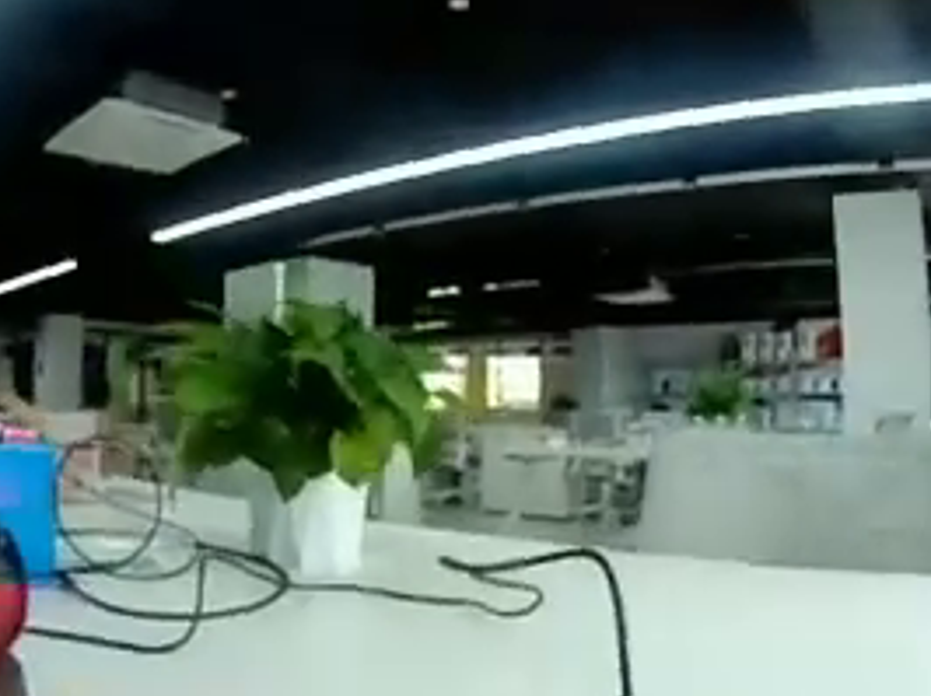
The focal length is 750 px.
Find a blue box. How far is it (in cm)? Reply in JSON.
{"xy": [1, 480], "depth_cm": 64.2}
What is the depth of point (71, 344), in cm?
546.6
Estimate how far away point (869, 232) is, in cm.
435.2
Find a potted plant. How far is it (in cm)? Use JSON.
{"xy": [306, 393], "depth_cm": 78.1}
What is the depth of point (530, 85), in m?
3.588
